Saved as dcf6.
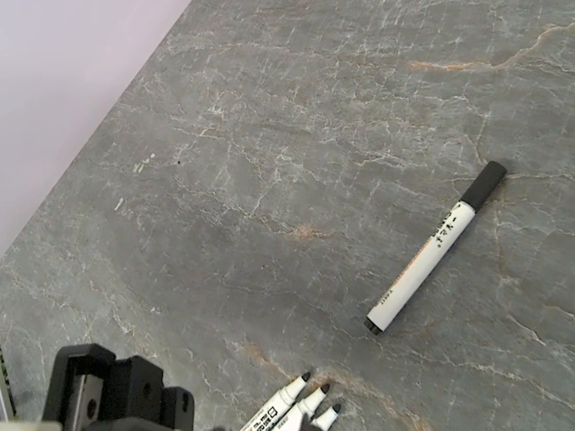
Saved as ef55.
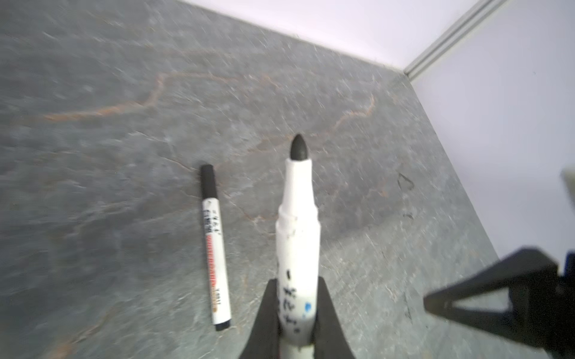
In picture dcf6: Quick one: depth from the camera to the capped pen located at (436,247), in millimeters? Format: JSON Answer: {"estimate_mm": 309}
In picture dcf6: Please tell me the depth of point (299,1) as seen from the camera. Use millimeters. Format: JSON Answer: {"estimate_mm": 514}
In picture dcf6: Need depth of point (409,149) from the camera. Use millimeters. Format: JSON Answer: {"estimate_mm": 364}
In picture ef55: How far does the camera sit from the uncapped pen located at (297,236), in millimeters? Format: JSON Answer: {"estimate_mm": 57}
